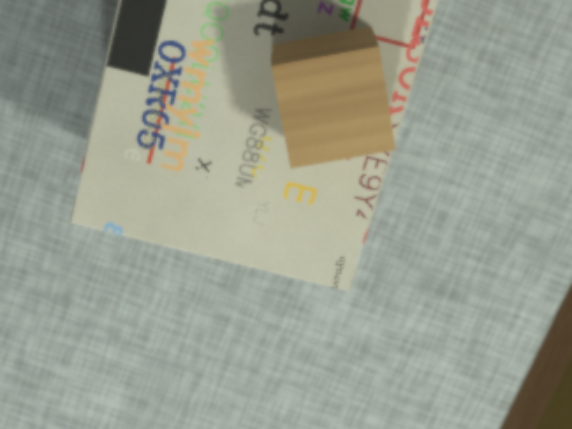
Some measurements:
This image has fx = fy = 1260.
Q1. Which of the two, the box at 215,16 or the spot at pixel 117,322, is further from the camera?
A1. spot at pixel 117,322

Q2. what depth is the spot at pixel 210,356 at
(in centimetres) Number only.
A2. 52.7

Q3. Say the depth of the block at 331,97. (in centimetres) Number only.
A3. 36.7

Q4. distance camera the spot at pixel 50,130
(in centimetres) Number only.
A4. 49.5

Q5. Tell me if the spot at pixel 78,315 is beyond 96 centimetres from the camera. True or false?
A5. false

